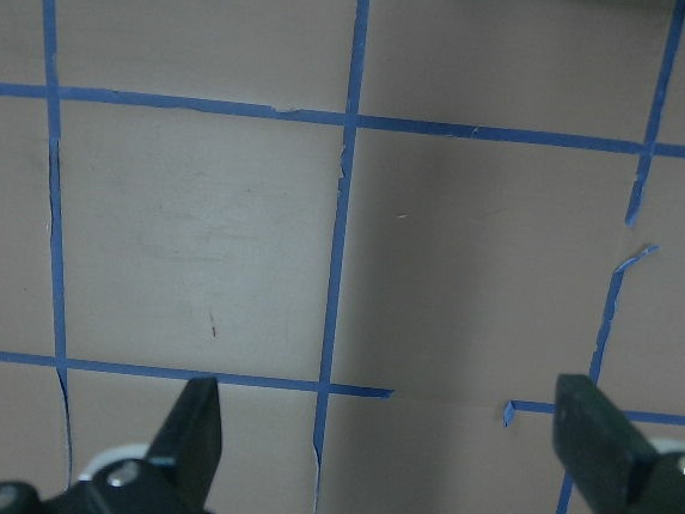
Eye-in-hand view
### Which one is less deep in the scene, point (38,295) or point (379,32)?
Point (379,32).

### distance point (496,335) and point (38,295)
400 mm.

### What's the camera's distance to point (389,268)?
473 mm.

